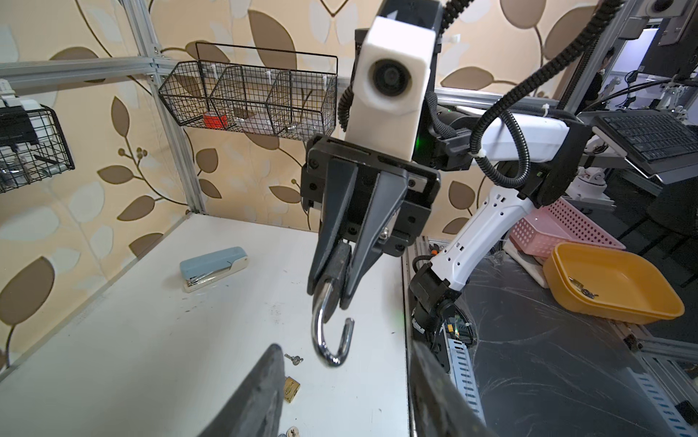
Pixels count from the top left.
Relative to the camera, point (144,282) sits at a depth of 595 millimeters.
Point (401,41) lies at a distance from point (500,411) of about 565 millimeters.
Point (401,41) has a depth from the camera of 107 millimeters.
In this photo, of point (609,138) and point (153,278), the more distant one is point (153,278).
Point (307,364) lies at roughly 472 millimeters from the camera.
